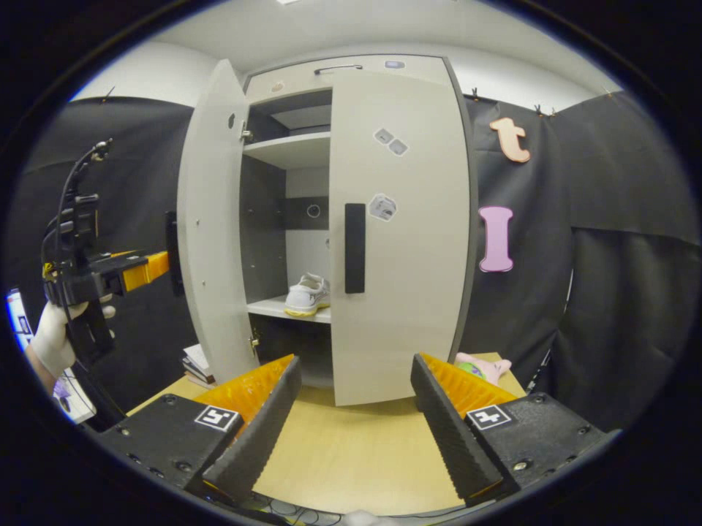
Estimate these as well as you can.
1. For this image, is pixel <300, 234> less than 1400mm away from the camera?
yep
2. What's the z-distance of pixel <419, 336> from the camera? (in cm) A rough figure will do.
approx. 42cm
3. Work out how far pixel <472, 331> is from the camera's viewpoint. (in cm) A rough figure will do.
approx. 94cm
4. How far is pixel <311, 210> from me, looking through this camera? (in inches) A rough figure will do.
approx. 29in
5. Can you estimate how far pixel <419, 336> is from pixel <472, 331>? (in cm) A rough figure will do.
approx. 71cm
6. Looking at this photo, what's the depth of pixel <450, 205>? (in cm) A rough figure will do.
approx. 38cm
